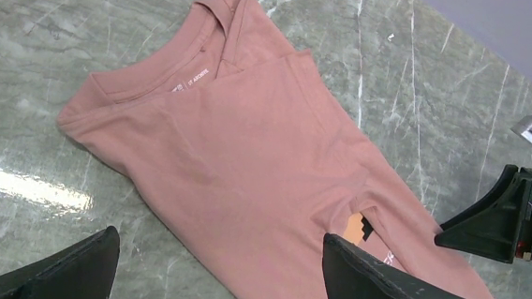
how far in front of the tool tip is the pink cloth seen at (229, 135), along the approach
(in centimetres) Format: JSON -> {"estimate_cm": 19.7}
